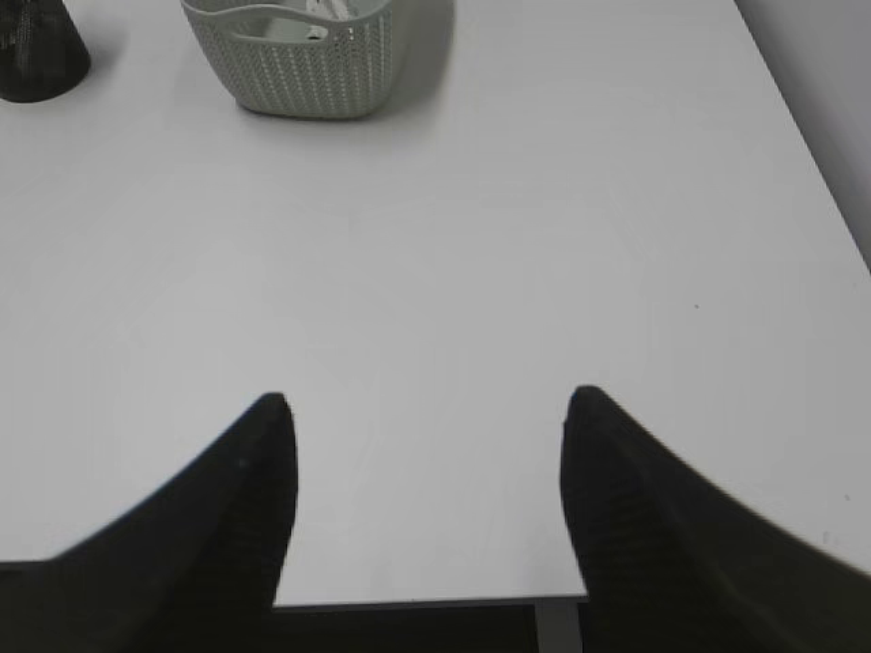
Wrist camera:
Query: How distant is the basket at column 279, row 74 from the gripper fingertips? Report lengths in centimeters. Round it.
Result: 40
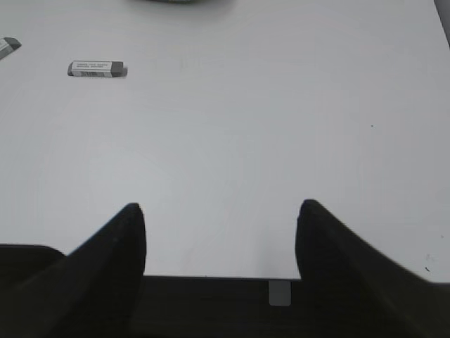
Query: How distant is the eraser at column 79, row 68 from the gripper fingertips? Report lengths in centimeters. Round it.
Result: 34
